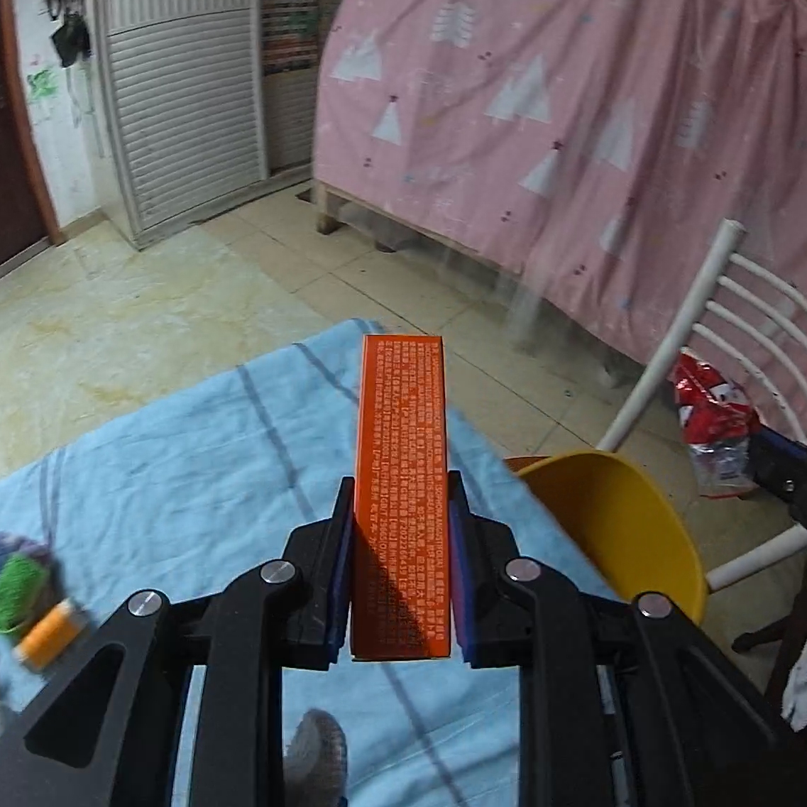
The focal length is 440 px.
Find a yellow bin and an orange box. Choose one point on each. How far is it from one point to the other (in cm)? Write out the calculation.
Yellow bin: pixel (607, 505), depth ≈ 42.5 cm
Orange box: pixel (402, 611), depth ≈ 9.1 cm
Offset in the image plane ≈ 24.2 cm
Depth offset = 42.5 − 9.1 = 33.4 cm
Distance = √(offset in the image plane² + depth offset²) = √(24.2² + 33.4²) = 41.2 cm
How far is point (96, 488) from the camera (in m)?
0.216
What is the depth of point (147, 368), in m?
1.251
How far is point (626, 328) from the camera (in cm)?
109.1
